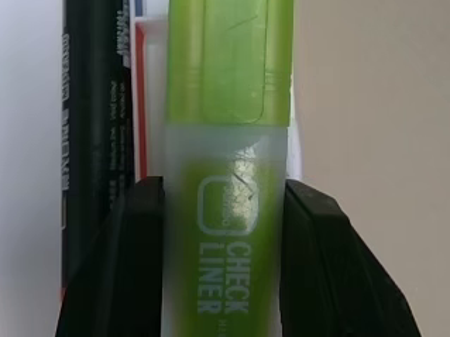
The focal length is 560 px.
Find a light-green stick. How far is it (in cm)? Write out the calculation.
Location: (229, 140)
Edges: (164, 182), (283, 186)
Span in the image = sqrt((283 - 164)**2 + (186 - 182)**2) = 119 px
Real span ~ 2.3 cm
Distance from the camera = focal length * real span / span in the image = 560 * 2.3 / 119 = 10.8 cm
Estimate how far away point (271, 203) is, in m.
0.107
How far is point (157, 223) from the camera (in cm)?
9.7
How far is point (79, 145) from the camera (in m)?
0.137
